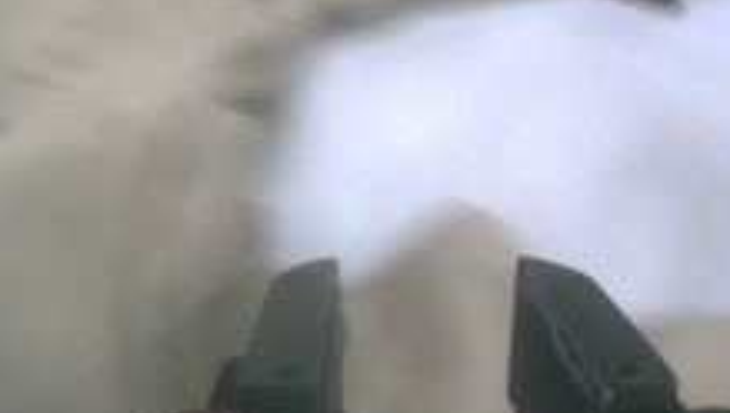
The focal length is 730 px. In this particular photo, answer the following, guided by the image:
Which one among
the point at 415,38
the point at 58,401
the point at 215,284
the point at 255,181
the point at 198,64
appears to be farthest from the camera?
the point at 415,38

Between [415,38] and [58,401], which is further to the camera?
[415,38]

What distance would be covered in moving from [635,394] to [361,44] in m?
0.197

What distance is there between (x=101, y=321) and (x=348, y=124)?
0.097 metres

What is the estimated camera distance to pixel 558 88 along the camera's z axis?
0.258 metres

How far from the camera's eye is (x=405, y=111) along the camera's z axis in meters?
0.233

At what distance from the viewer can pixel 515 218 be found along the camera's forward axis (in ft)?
0.689

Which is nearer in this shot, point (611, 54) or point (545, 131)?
point (545, 131)

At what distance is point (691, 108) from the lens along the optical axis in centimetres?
26.6

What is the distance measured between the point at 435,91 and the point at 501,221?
57mm

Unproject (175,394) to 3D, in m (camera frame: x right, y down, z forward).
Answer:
(-0.041, 0.040, 0.151)

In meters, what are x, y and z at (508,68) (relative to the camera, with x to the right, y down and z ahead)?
(0.050, -0.048, 0.260)

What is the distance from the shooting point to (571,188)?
224 millimetres

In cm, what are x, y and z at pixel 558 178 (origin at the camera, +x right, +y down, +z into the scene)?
(6.0, -0.8, 22.6)

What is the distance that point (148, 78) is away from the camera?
0.218 meters

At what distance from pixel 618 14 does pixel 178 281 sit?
0.217 metres

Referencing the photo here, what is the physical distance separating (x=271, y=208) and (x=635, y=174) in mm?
119

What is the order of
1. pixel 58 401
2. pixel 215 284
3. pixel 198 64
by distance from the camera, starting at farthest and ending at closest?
1. pixel 198 64
2. pixel 215 284
3. pixel 58 401

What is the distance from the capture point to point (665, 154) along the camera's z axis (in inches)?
9.65

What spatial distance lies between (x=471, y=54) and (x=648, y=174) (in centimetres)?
7.3

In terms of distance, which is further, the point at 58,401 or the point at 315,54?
the point at 315,54

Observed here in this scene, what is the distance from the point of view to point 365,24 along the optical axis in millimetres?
260

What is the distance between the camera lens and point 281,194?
7.81 inches
